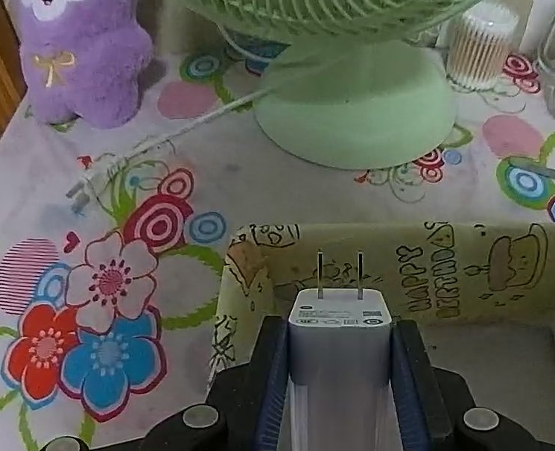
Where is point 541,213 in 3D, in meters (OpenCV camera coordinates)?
(0.197, -0.008, 0.302)

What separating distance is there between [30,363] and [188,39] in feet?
1.119

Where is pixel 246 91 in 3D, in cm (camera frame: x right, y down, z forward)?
(-3.0, -12.2, 40.5)

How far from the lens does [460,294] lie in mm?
217

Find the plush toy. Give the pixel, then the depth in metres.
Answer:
(80, 12), 0.316 metres

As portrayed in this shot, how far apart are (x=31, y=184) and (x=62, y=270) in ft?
0.342

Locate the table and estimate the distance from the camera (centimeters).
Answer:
(32,228), 33.2 centimeters

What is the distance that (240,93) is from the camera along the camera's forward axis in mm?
404

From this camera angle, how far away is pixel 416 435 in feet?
0.239

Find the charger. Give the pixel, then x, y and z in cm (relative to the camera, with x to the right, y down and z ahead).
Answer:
[339, 392], at (1.6, 4.4, 11.5)

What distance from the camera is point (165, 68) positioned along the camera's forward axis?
436 millimetres

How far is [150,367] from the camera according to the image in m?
0.263

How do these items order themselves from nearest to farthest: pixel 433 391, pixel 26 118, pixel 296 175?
pixel 433 391
pixel 296 175
pixel 26 118

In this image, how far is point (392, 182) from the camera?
0.330 meters

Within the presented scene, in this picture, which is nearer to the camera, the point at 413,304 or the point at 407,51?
the point at 413,304

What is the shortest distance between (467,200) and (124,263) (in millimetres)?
249

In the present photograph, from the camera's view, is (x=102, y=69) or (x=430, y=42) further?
(x=430, y=42)

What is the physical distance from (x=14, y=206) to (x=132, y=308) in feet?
0.526

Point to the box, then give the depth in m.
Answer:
(509, 280), 0.206 m

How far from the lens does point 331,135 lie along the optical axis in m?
0.342

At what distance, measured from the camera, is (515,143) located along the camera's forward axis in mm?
345
